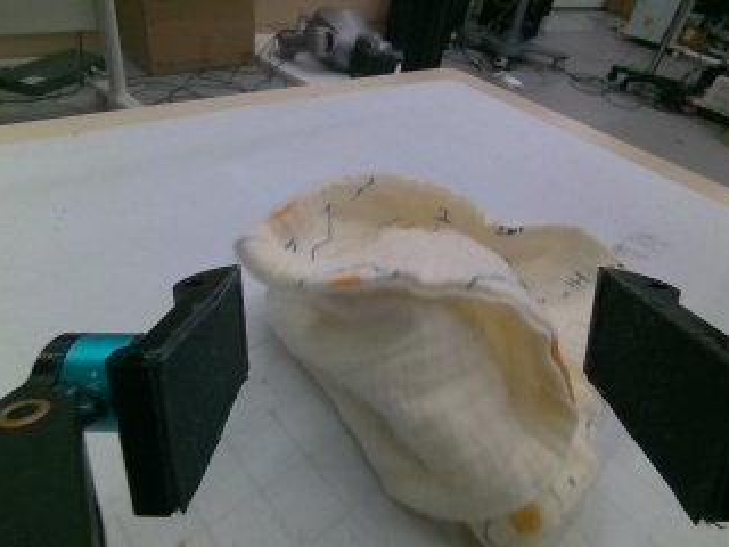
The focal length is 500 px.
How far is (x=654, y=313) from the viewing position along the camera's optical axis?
0.08 m

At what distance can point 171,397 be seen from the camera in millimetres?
69

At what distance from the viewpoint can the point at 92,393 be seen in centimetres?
7.4

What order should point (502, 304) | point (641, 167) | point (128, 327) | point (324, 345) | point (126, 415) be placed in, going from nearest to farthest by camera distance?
point (126, 415) → point (502, 304) → point (324, 345) → point (128, 327) → point (641, 167)

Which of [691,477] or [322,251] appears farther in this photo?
[322,251]

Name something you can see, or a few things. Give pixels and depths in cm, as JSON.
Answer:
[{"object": "cloth", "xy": [422, 343], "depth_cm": 15.3}]

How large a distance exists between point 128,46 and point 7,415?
2559 mm

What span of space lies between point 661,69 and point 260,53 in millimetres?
2813

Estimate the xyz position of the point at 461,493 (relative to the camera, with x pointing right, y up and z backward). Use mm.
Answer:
(29, -67, -150)

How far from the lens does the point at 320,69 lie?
243.0cm

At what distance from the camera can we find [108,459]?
167 millimetres

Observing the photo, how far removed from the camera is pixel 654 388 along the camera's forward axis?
8.0cm

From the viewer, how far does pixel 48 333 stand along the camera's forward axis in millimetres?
203

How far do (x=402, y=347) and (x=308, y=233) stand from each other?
0.06 meters

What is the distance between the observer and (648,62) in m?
3.79

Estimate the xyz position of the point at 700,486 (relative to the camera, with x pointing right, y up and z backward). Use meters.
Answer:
(0.048, -0.030, -0.069)

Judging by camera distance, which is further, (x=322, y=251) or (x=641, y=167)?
(x=641, y=167)

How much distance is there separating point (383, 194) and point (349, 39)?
7.977ft
